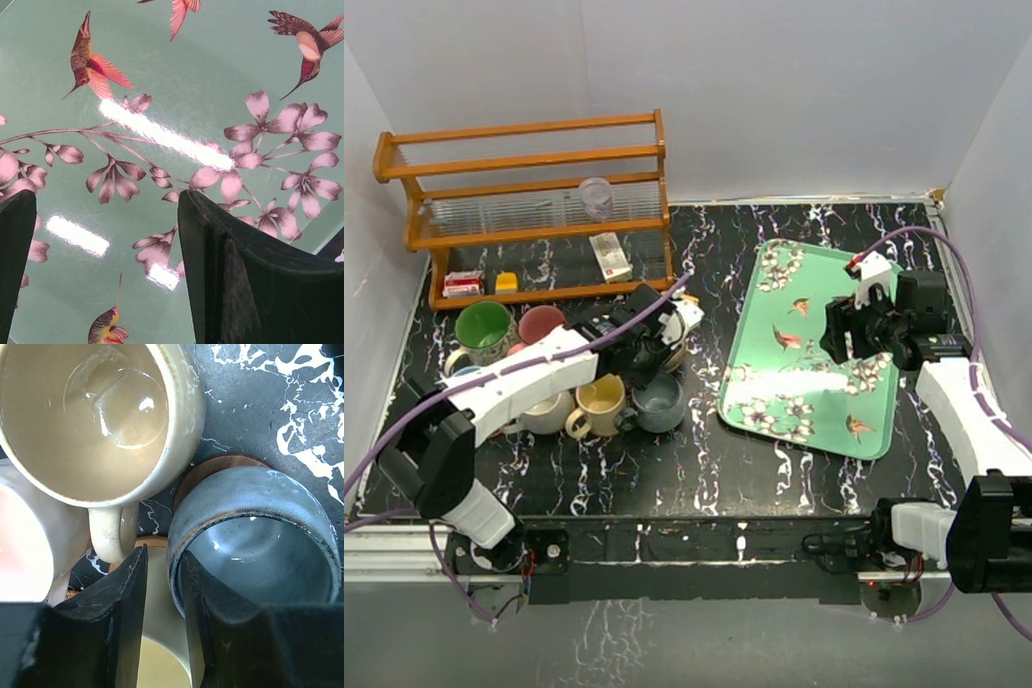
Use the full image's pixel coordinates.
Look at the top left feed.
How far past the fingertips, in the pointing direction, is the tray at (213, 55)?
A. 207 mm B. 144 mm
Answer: B.
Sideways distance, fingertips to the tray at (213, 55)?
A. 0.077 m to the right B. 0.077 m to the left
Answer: A.
